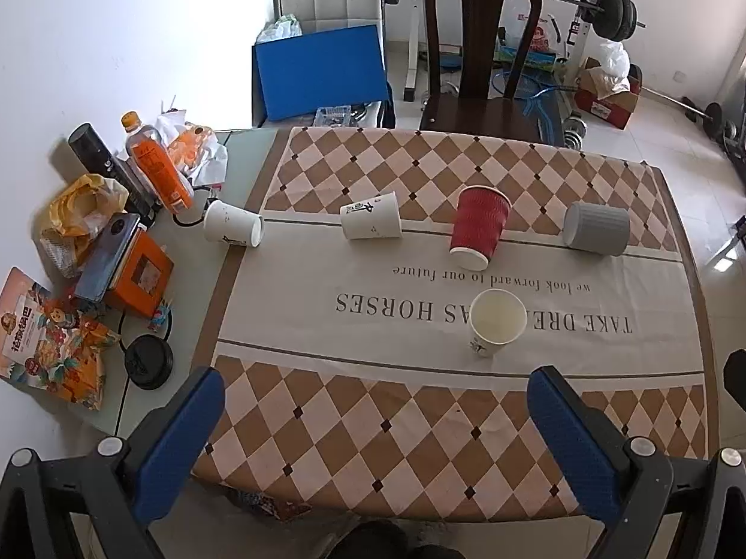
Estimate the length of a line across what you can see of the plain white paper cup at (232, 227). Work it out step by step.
Real size ≈ 6.4 cm
Endpoints: (229, 245), (237, 207)
Size in pixels = √((237 − 229)² + (245 − 207)²) = 39 px
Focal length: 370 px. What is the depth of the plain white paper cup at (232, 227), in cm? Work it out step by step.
Depth = focal length × real size ÷ size in pixels = 370 × 6.4 ÷ 39 = 60.7 cm
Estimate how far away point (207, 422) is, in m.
0.097
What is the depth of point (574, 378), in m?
0.472
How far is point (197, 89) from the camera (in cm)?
83.1
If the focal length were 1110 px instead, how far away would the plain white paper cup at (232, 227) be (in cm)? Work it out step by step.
Depth = focal length × real size ÷ size in pixels = 1110 × 6.4 ÷ 39 = 182.2 cm
